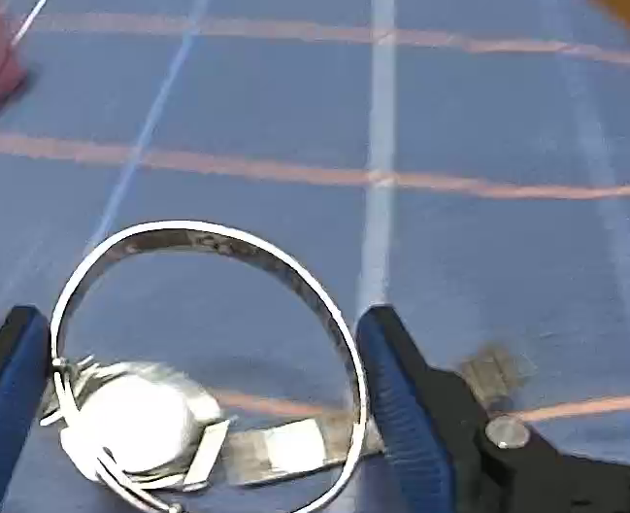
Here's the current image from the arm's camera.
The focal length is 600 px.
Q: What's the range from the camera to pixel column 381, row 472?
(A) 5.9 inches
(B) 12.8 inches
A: A
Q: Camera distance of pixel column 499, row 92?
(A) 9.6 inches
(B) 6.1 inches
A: A
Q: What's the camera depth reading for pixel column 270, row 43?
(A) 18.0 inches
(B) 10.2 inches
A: B
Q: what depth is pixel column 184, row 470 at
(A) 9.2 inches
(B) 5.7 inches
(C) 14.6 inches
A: B
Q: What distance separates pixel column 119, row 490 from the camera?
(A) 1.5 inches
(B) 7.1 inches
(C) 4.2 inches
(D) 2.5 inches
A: C
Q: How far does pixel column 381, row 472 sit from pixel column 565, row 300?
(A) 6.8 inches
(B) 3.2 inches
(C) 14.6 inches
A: B
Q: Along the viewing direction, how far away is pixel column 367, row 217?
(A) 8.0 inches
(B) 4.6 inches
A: A
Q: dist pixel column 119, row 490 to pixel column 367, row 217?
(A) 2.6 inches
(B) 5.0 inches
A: B
